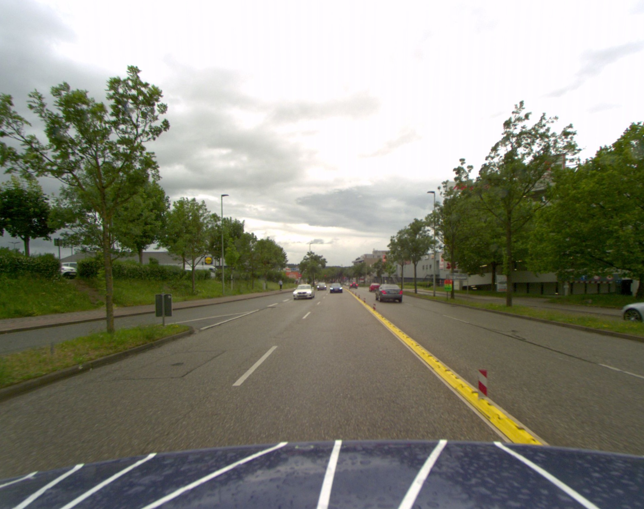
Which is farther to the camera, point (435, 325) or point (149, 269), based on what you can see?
point (149, 269)

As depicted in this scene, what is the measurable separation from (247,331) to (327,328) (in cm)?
286

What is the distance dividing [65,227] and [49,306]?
4.41m

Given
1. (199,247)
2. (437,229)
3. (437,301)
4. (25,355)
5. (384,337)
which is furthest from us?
(199,247)

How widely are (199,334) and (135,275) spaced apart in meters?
17.2

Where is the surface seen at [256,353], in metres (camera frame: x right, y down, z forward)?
(-1.58, 2.43, 7.45)

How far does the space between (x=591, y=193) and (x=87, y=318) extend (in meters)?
28.7

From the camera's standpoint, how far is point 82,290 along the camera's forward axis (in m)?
19.0

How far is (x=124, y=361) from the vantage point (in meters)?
7.11

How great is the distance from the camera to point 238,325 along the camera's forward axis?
12.9 metres

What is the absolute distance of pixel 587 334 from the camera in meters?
9.48

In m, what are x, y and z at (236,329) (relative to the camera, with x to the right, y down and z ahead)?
(-3.20, 2.88, 11.71)

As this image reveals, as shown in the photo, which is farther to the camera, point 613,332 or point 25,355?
point 613,332

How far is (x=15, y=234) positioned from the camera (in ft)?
54.7

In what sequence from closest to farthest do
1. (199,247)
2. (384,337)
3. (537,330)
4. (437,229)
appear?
1. (384,337)
2. (537,330)
3. (437,229)
4. (199,247)

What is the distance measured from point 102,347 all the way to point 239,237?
47.1 meters

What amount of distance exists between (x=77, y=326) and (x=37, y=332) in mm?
1522

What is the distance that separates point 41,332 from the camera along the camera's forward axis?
422 inches

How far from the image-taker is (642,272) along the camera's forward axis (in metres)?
17.8

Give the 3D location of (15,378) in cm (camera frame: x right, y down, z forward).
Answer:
(-523, 214, 542)

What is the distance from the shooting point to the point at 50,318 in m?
13.8

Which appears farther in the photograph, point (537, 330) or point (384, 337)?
point (537, 330)

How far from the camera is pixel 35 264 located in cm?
1682
